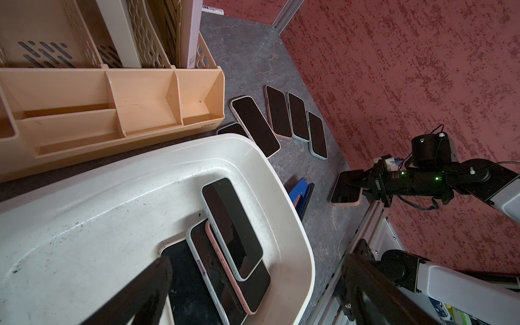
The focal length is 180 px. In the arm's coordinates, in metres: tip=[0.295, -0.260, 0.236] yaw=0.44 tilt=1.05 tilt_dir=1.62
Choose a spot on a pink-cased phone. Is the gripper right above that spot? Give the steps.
Pink-cased phone: pixel (208, 225)
Spot straight below the gripper: (171, 261)
Offset right in the picture ≈ 0.037 m
Offset up in the picture ≈ 0.047 m
Picture right, in the arm's axes = (cos(yaw), sin(yaw)) = (cos(0.44), sin(0.44)) = (0.905, 0.426)
Picture up, in the arm's axes = (-sin(yaw), cos(yaw)) = (-0.426, 0.905)
Move = offset right * picture right + offset up * picture up = 0.037 * (0.905, 0.426) + 0.047 * (-0.426, 0.905) = (0.013, 0.058) m
Target = tip + move = (0.295, -0.260) + (0.013, 0.058) = (0.308, -0.202) m
Length of the move = sqrt(0.013^2 + 0.058^2) = 0.059 m
Lined up (within 0.02 m)? 0.059 >= 0.02, so no
